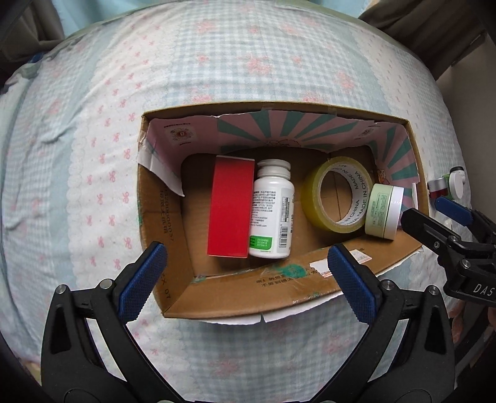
If you number the objects in this photo along a horizontal line so that the white supplement bottle near (271, 228) gets a smaller number than the white lid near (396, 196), do you start counting from the left or right?
A) right
B) left
Answer: B
To centre the white lid in the frame, would a left or right pan of the camera help?
A) left
B) right
Answer: B
